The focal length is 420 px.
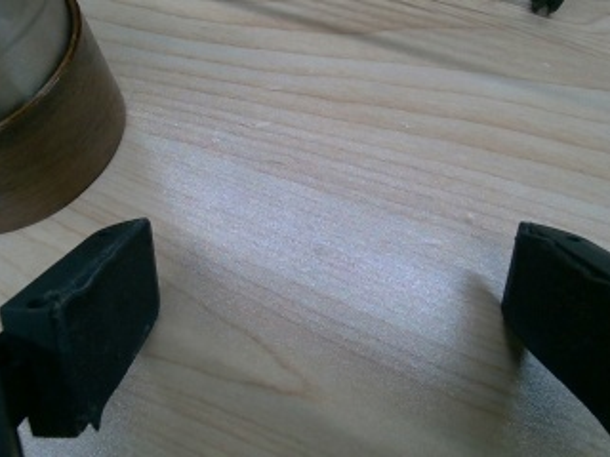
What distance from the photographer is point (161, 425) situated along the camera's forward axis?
8.8 cm

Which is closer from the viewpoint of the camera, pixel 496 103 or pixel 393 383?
pixel 393 383

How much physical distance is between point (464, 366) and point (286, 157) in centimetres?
7.1

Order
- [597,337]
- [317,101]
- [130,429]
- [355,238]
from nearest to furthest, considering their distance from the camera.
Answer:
[597,337], [130,429], [355,238], [317,101]

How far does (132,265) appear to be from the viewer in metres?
0.08

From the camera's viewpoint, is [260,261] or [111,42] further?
[111,42]

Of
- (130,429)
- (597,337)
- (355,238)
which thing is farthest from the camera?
(355,238)

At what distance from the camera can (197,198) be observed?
113 millimetres

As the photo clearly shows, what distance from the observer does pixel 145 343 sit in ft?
0.32

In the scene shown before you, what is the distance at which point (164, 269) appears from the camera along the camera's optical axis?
0.342ft

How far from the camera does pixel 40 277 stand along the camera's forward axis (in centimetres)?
6.4

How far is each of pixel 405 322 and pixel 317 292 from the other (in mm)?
22

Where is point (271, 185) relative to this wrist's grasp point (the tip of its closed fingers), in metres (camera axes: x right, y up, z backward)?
(-0.015, 0.018, -0.003)

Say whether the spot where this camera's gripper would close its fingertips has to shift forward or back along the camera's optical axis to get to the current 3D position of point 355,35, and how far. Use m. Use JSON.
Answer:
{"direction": "forward", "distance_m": 0.030}

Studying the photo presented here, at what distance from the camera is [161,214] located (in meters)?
0.11

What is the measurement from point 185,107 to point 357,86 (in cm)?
5.4

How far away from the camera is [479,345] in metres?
0.10

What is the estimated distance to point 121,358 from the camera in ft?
0.24

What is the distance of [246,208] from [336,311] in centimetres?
3.6

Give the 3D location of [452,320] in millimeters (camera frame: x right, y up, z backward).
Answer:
(35, -22, -100)

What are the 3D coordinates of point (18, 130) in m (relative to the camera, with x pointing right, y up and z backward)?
(-0.063, 0.021, -0.088)

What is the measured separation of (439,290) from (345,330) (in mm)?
26

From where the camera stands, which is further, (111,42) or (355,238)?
(111,42)

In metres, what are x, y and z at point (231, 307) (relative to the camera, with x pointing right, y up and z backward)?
(-0.018, -0.019, -0.100)

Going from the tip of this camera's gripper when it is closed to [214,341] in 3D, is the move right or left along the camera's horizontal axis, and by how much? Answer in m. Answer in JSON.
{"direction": "left", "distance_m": 0.027}

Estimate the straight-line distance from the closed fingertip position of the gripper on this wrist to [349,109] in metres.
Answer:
0.05

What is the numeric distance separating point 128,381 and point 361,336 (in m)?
0.05
